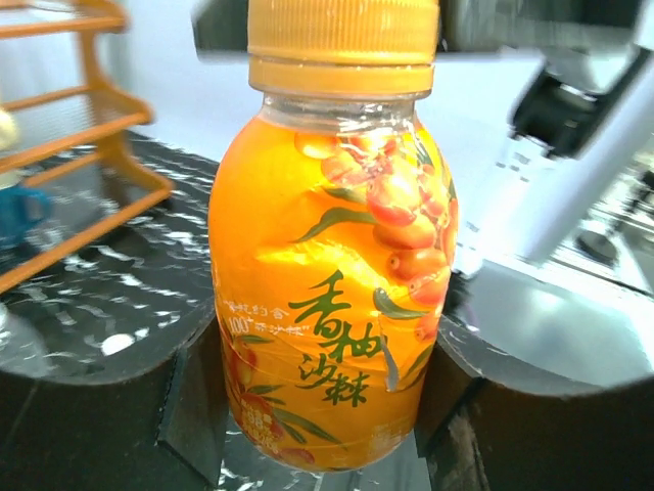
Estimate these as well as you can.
From the camera, how far is the point at (573, 172) (millimetres)? Number only.
=> 741
If I'm looking through this camera, how far away is the point at (488, 29) (millimetres)? Number only.
=> 96
How do the point at (533, 90) and the point at (263, 418) compare, which is closer to the camera?
=> point at (263, 418)
how far away is the point at (573, 172) from the point at (263, 418)
Answer in millimetres. Number only.
=> 820
Depth to the point at (520, 171), please. Answer in millimetres. Number only.
=> 486
How far from the point at (533, 90) is the point at (520, 171) (millimetres)? Number only.
=> 94
